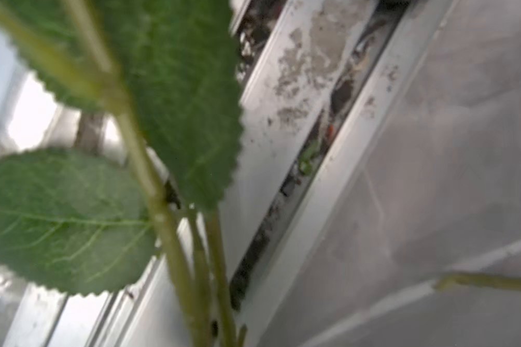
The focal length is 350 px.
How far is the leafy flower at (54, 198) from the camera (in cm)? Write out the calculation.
Actual span ~ 3.0 cm
Opposite edges: (16, 273), (79, 151)
Span in the image = sqrt((79 - 16)**2 + (273 - 151)**2) = 137 px
Depth = focal length * actual span / span in the image = 350 * 3.0 / 137 = 7.7 cm
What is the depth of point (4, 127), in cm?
8.1
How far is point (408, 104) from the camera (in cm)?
9.8
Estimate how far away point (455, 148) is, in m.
0.104
